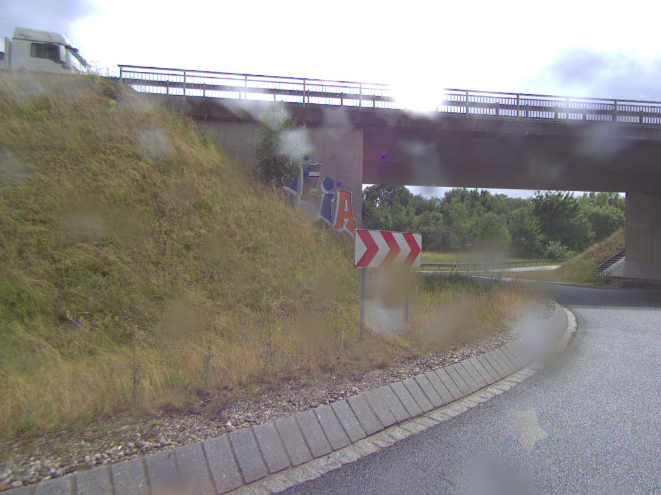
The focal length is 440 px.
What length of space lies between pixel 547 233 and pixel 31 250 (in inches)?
3121

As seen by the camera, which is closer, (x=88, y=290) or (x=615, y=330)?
(x=88, y=290)

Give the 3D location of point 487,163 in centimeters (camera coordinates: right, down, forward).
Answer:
(710, -364, 1972)

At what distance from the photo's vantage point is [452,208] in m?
69.4

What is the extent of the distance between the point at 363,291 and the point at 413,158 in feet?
34.0

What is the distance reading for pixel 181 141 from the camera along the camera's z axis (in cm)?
1208

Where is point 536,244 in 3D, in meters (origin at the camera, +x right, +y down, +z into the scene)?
(33.52, -0.53, 71.09)

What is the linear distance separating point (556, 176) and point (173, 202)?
2108 centimetres

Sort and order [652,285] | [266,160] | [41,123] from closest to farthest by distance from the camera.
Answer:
[41,123] < [266,160] < [652,285]

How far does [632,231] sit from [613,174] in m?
9.76

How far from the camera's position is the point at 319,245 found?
37.8 ft

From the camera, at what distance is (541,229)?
76569 millimetres

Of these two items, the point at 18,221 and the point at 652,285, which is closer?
the point at 18,221

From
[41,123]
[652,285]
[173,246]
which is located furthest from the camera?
[652,285]

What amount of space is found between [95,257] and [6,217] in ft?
6.11

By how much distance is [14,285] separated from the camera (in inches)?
247

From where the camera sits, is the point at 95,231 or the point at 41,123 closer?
the point at 95,231

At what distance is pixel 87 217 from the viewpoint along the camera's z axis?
806 cm

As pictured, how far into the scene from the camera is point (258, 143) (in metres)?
13.2

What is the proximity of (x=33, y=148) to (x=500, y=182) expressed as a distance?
2389cm

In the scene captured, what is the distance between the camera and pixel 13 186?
850cm

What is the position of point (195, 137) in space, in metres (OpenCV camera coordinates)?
(-4.02, -3.14, 12.96)

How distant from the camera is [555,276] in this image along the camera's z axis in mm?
30416
